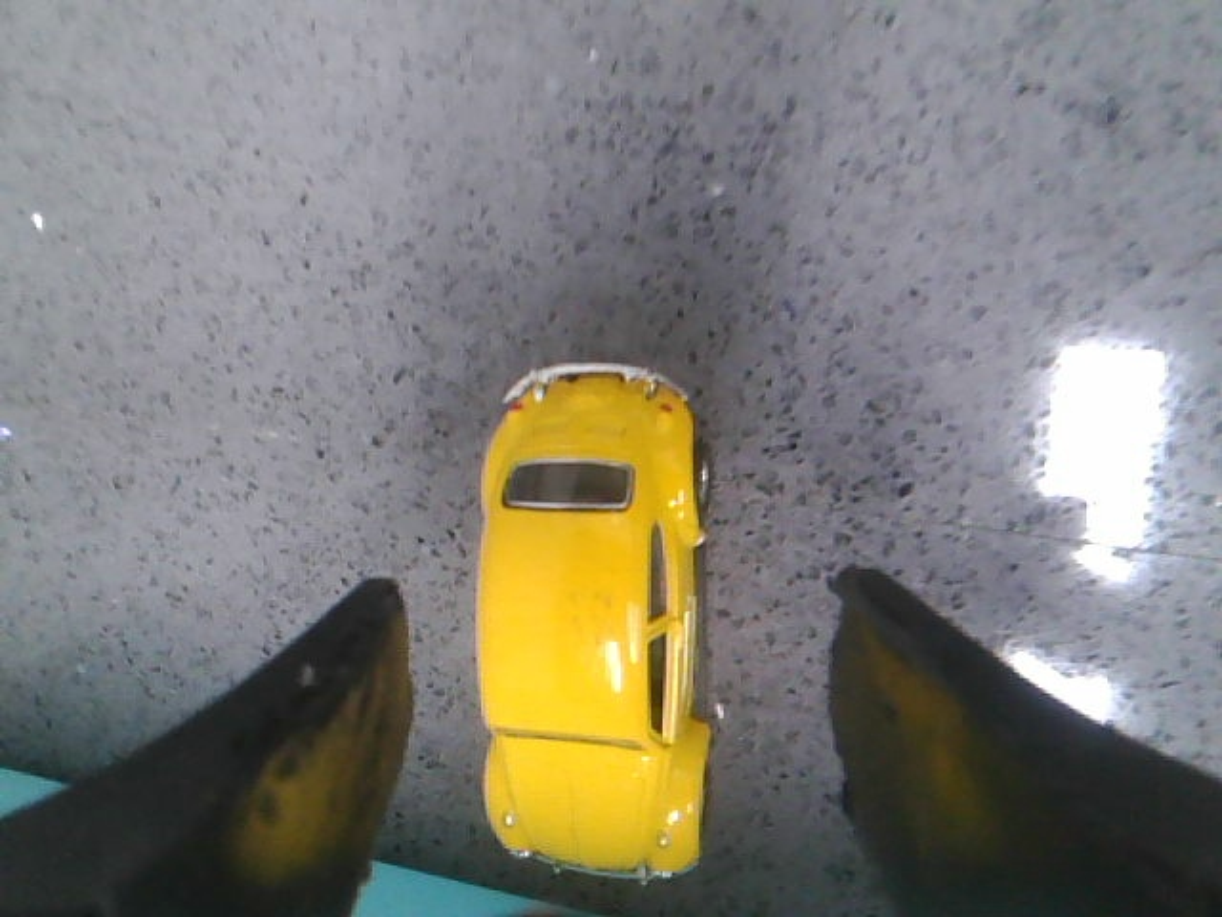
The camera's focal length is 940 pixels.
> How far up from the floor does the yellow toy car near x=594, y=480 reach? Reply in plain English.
I'd say 4.5cm.
